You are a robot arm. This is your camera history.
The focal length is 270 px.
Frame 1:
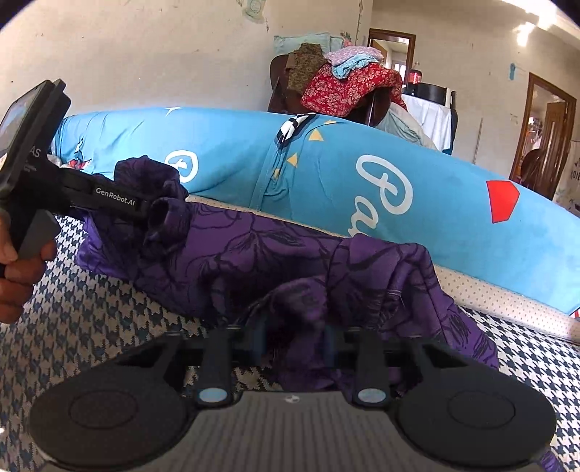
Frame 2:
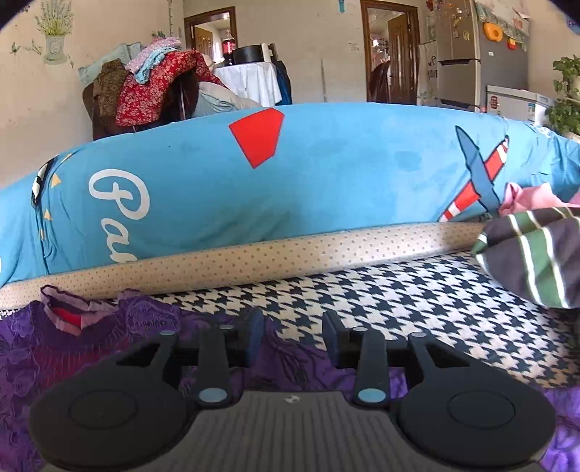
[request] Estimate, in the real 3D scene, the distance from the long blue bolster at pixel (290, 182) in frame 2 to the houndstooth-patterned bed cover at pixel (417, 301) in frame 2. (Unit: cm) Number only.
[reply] 17.8
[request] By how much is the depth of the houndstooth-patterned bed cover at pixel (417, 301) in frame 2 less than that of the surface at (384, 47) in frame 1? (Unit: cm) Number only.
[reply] 282.3
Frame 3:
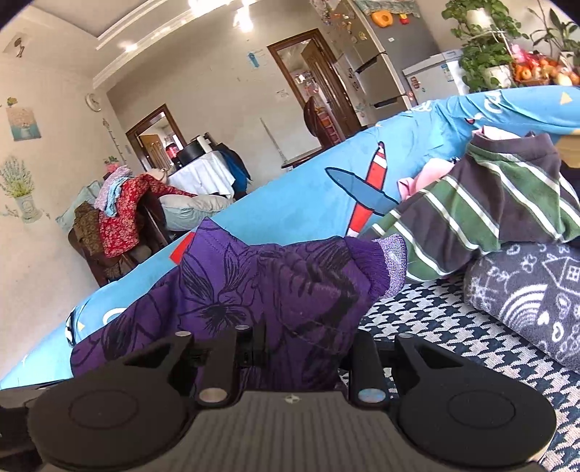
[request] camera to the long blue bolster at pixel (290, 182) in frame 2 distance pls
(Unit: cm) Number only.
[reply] 28.2
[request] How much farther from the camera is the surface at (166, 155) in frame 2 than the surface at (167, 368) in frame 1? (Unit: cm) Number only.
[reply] 19.6
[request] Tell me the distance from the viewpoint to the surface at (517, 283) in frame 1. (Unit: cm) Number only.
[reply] 28.4
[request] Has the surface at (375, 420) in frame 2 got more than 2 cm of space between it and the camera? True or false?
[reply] true
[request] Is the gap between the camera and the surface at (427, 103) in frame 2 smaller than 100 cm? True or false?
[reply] false
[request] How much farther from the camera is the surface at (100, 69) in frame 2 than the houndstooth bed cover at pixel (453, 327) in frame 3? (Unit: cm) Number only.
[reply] 58.4
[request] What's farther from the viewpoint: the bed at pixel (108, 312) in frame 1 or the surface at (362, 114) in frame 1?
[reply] surface at (362, 114) in frame 1
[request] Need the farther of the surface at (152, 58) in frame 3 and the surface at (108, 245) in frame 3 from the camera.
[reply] surface at (152, 58) in frame 3
